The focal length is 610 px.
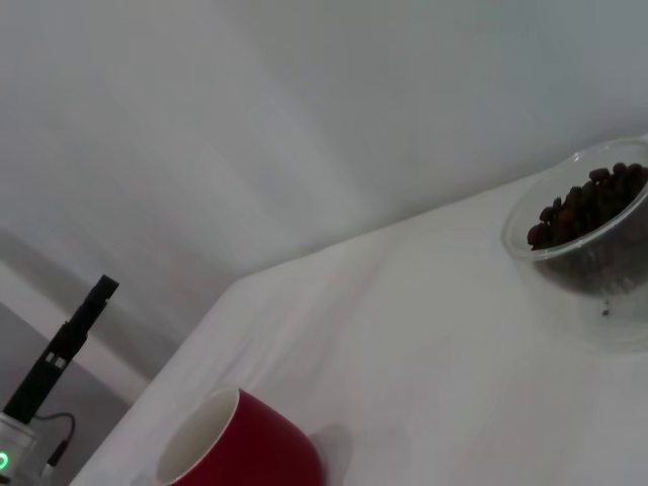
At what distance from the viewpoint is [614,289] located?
298 millimetres

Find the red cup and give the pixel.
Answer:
(244, 450)

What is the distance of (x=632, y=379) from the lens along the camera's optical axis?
0.973ft

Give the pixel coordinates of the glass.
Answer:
(592, 238)

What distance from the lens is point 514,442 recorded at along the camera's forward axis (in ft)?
1.047

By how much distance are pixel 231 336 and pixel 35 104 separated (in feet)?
1.504

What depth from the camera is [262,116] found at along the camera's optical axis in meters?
0.692

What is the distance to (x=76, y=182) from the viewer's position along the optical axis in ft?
3.360

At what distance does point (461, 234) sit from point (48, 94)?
644 mm

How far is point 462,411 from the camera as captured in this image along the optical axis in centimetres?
36.7

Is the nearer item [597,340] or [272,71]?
[597,340]

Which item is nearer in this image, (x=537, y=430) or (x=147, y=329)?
(x=537, y=430)

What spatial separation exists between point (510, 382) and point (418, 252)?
9.18 inches

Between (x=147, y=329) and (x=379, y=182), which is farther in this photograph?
(x=147, y=329)

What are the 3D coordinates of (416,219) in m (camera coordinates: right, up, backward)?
(0.090, 0.027, -0.640)

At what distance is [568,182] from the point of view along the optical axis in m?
0.340

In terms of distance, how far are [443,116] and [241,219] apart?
0.378 metres

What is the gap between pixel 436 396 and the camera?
0.395 m

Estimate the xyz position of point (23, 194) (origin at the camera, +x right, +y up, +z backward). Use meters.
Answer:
(-0.576, 0.093, -1.161)
